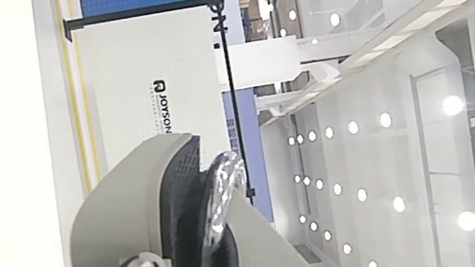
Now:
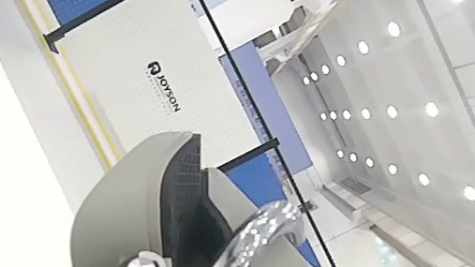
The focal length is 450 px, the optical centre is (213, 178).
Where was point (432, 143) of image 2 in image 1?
[390, 236]
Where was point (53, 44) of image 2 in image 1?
[70, 32]
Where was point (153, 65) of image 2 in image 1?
[158, 82]
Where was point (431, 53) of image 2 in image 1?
[413, 153]
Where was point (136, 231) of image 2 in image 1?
moved
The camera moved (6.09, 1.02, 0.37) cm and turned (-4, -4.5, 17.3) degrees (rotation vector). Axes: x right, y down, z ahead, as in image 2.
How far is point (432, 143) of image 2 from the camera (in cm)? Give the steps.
Match in image 1: (390, 236)
Lens distortion: small
Corrected for the turn = (390, 236) rotated by (4, 4.5, -17.3) degrees = (436, 144)
Shift in x = 436 − 432 = 4 px, too small to triangulate
Depth by eye ≈ 652.0 cm
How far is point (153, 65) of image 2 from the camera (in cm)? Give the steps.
Match in image 1: (158, 82)
Lens distortion: small
Corrected for the turn = (158, 82) rotated by (4, 4.5, -17.3) degrees = (162, 66)
Shift in x = 162 − 153 = 9 px, too small to triangulate
Depth by eye ≈ 316.4 cm
